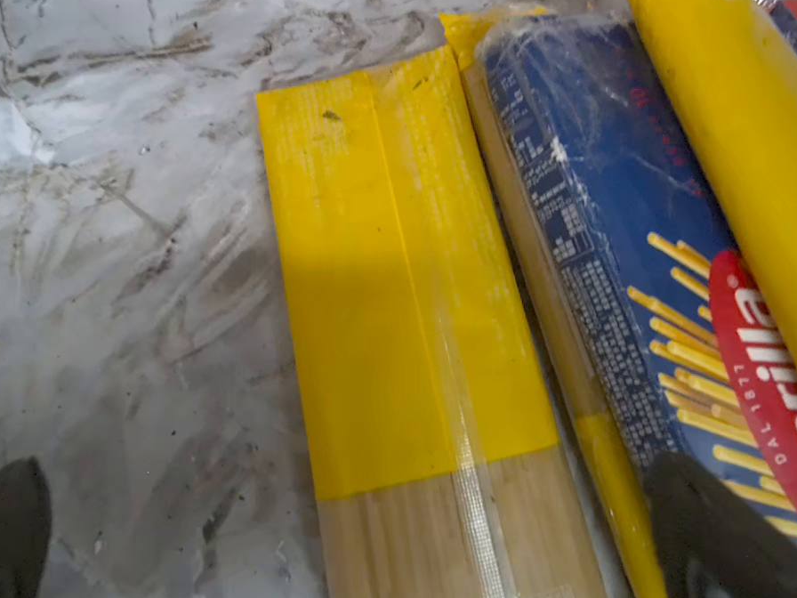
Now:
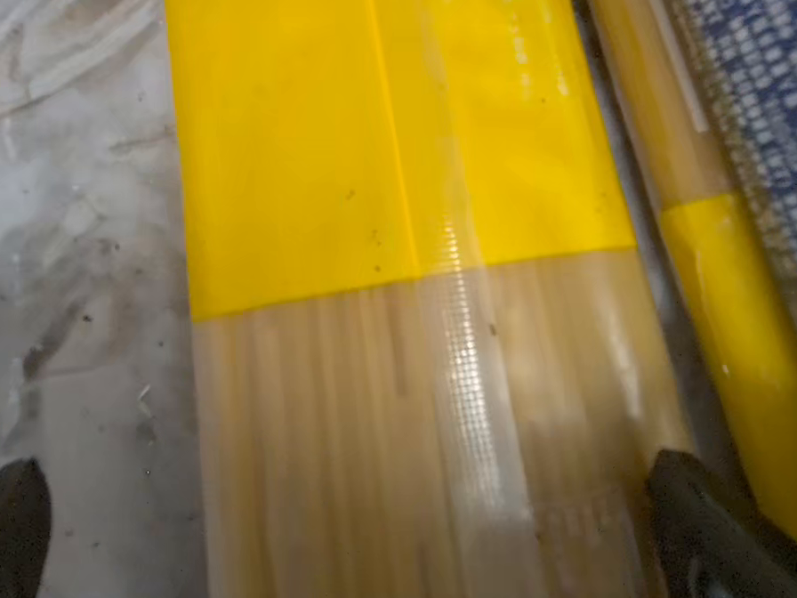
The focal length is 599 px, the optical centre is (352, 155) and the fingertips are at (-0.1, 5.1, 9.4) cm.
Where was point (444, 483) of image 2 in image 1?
[476, 587]
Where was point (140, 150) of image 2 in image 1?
[266, 382]
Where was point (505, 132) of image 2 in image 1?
[493, 381]
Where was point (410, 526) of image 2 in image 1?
out of view
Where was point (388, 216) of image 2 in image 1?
[435, 435]
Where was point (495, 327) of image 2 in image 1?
[494, 497]
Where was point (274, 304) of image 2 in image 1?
[376, 489]
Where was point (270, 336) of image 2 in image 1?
[375, 508]
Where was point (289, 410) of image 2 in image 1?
[389, 551]
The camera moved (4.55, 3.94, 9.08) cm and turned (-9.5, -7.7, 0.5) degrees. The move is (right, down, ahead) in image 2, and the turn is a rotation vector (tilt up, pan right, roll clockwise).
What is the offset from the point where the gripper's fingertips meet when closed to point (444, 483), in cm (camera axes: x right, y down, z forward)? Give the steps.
Same point in image 1: (476, 587)
Lens distortion: small
Without the rotation = (476, 587) rotated by (9.5, 7.7, -0.5) degrees = (549, 462)
Disparity in x = 549 - 444 = 105 px
Pixels from centre = 549 - 352 = 197 px
Depth = (focal length * move right - pixels from centre * move ahead) / disparity = (599 * 4.55 - 197 * 9.08) / 105 = (2725.45 - 1788.76) / 105 = 936.69 / 105 = 8.9 cm
Right of the camera: about 1.4 cm
Down from the camera: about 4.6 cm
Offset = (right, down, depth) - fingertips = (1.4, 4.6, 8.9) - (-0.1, 5.1, 9.4) = (1.5, -0.5, -0.5) cm
Would closing now pinch that exact spot? yes
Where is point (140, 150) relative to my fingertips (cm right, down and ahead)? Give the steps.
Same point in image 1: (266, 382)
Lens distortion: small
Without the rotation = (266, 382) rotated by (9.5, 7.7, -0.5) degrees = (351, 273)
Disparity in x = 351 - 140 = 211 px
Pixels from centre = 351 - 352 = -1 px
Depth = (focal length * move right - pixels from centre * move ahead) / disparity = (599 * 4.55 - (-1) * 9.08) / 211 = (2725.45 - (-9.08)) / 211 = 2734.53 / 211 = 13.0 cm
Right of the camera = (x - centre x) * depth / focal length = (140 - 352) * 13.0 / 599 = -4.6 cm
Down from the camera = (y - centre y) * depth / focal length = (150 - 155) * 13.0 / 599 = -0.1 cm
Offset = (right, down, depth) - fingertips = (-4.6, -0.1, 13.0) - (-0.1, 5.1, 9.4) = (-4.5, -5.2, 3.6) cm
Would closing now pinch that exact spot? no
